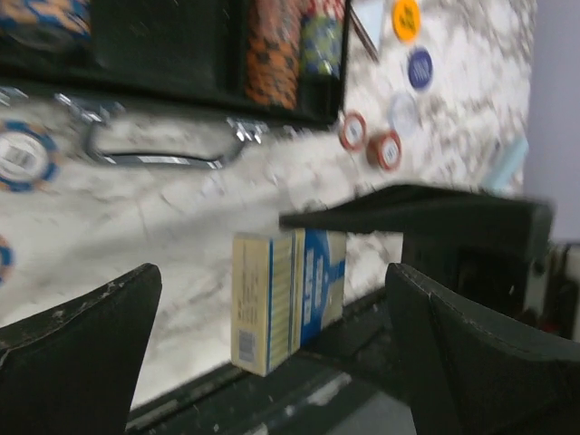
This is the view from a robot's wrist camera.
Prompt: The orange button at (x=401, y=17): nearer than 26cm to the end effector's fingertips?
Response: No

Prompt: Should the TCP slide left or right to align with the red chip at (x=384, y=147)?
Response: Right

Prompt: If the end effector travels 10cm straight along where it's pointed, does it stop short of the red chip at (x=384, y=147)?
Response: Yes

